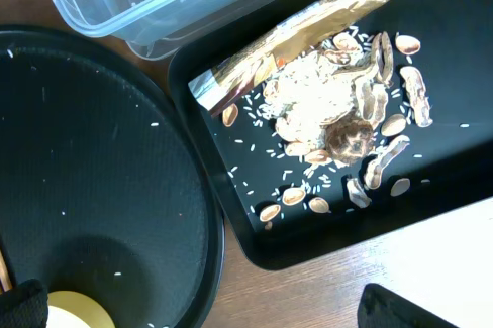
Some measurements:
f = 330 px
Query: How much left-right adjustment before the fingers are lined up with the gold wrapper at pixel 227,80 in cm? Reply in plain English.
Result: About 1.9 cm to the right.
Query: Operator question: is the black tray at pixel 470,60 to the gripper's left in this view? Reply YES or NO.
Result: NO
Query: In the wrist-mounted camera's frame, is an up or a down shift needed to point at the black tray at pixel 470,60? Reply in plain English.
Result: That's a move up.
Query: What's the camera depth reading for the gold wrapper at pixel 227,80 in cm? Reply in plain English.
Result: Around 24.9 cm.
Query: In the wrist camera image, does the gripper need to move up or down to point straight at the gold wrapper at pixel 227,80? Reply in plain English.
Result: Up, in its own frame.
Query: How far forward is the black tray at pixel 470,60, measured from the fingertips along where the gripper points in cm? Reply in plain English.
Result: Looks like 18.8 cm.
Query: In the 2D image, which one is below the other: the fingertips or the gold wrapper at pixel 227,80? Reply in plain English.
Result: In the 2D image, the fingertips are below the gold wrapper at pixel 227,80.
